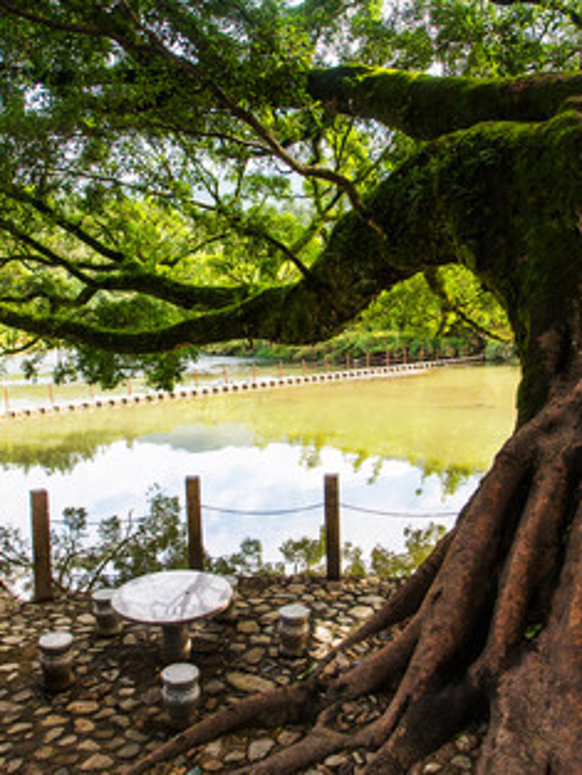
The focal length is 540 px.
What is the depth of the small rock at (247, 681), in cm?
378.3
